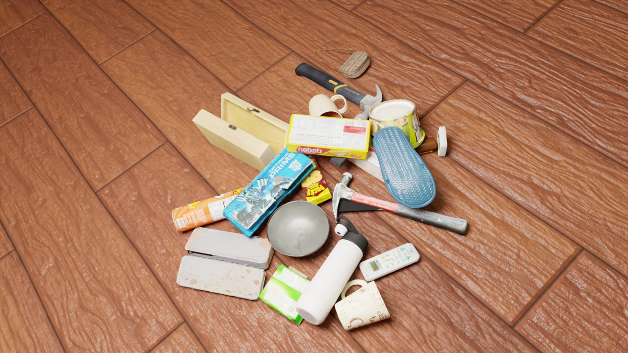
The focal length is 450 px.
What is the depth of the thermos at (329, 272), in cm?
99.0
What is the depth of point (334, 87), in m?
1.319
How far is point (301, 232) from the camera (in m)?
1.050
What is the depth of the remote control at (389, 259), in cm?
101.9
